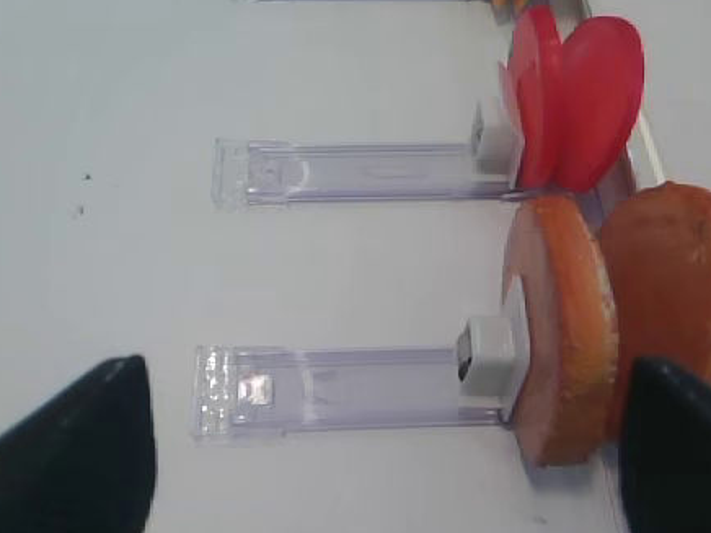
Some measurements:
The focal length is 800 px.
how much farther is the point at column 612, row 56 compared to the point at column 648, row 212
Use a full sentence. The range offset of the point at column 612, row 56 beyond the point at column 648, row 212 is 45mm.
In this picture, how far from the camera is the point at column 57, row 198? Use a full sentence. The photo places the point at column 57, row 198 at a depth of 384mm.
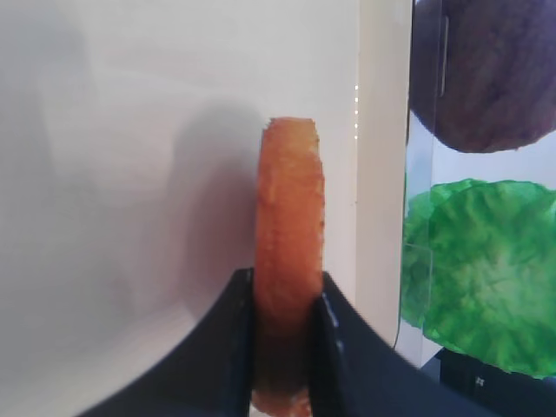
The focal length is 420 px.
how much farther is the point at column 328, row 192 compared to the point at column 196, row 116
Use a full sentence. The range offset of the point at column 328, row 192 beyond the point at column 196, row 116 is 59mm.
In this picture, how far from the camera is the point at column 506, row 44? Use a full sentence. The photo places the point at column 506, row 44 at a depth of 189mm.
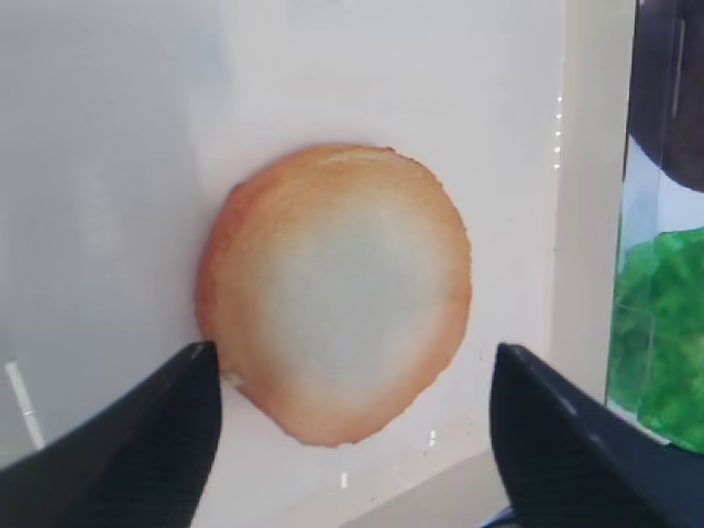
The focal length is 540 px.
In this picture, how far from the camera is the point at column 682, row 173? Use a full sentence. The photo places the point at column 682, row 173 at a depth of 215mm.
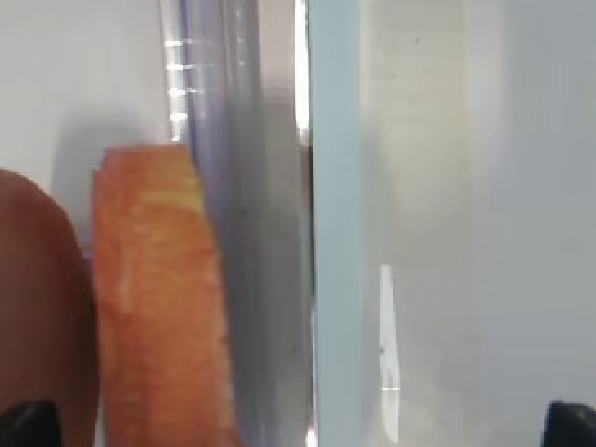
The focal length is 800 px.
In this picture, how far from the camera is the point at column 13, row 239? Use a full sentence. The photo places the point at column 13, row 239 at a depth of 149mm.
